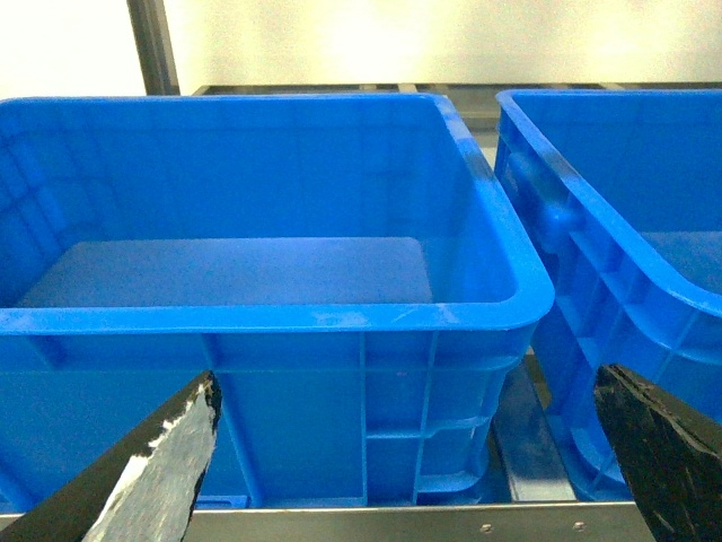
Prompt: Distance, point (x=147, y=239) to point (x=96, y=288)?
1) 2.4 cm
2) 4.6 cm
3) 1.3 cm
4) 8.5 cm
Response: 4)

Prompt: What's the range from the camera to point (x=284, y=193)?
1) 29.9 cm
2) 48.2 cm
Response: 2)

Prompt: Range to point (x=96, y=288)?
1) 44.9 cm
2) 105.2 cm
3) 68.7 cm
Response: 1)

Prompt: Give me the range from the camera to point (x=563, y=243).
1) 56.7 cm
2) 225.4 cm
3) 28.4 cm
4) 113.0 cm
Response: 3)

